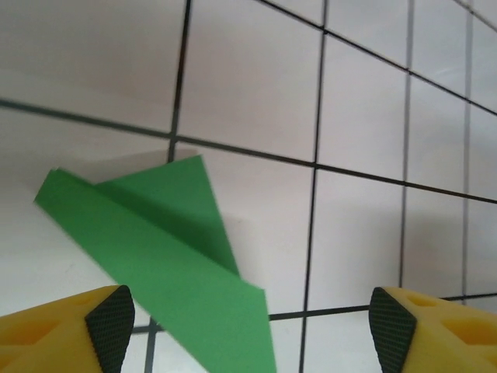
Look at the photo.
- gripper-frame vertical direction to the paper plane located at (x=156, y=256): down
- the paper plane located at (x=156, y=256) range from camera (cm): 16
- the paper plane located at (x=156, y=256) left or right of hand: left
